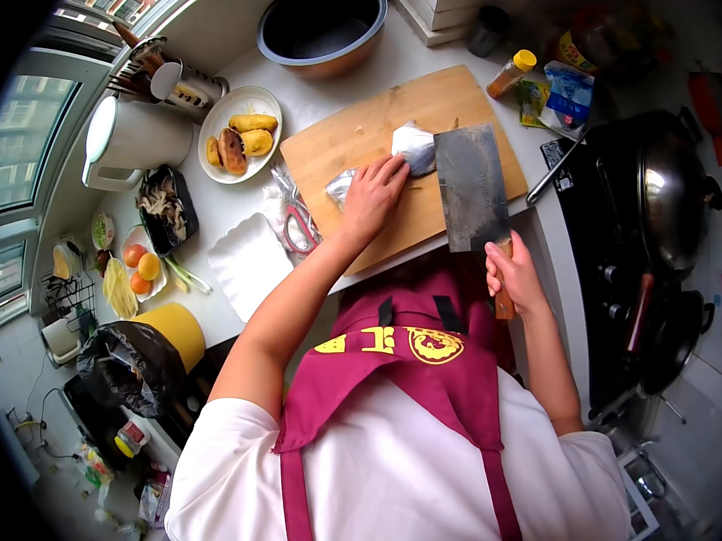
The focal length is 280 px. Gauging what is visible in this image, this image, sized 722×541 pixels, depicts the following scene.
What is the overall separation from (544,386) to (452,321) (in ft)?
0.585

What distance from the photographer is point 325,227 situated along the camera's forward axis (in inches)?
19.21

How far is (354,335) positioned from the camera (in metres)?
0.306

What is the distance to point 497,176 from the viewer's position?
349 millimetres

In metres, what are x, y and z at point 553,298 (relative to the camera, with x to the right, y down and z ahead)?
(0.440, 0.068, 0.528)

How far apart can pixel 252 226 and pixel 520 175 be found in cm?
51.8

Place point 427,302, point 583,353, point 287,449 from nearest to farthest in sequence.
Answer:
point 287,449
point 427,302
point 583,353

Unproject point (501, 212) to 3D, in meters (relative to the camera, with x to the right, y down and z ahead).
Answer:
(0.202, -0.085, 0.359)

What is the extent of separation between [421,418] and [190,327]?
54.1 centimetres

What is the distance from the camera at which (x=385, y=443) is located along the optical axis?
0.199 metres

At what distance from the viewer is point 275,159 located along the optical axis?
1.586 feet

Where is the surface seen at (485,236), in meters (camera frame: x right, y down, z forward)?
(0.185, -0.051, 0.384)

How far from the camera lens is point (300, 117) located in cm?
47.5

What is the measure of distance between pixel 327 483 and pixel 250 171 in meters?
0.517

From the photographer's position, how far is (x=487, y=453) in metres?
0.163

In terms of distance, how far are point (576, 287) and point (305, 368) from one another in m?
0.573

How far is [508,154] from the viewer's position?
0.423m

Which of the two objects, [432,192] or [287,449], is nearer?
[287,449]

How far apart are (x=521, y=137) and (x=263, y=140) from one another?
0.494 metres

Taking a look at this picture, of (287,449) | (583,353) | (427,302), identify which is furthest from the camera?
(583,353)

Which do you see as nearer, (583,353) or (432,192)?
(432,192)

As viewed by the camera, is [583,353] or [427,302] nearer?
[427,302]

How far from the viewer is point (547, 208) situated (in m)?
0.452
